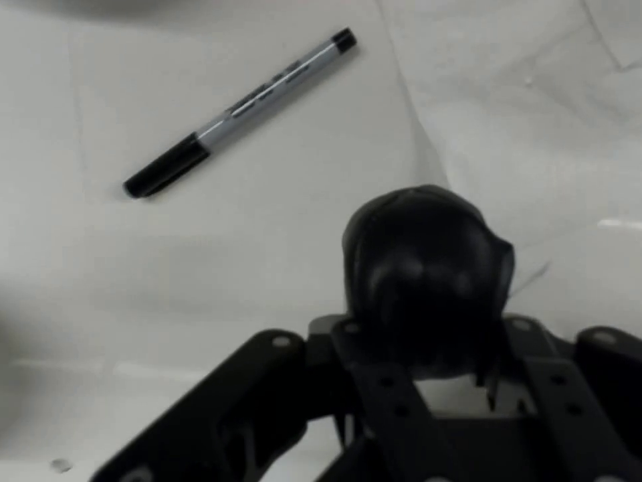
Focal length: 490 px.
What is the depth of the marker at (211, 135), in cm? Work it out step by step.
Physical size ≈ 13.9 cm
Edge pixels: (130, 195), (352, 33)
Size in the image = √((352 − 130)² + (195 − 33)²) = 275 px
Distance = focal length × physical size ÷ size in the image = 490 × 13.9 ÷ 275 = 24.8 cm
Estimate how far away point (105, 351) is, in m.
0.316
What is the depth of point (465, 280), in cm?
12.9
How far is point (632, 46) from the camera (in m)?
0.239
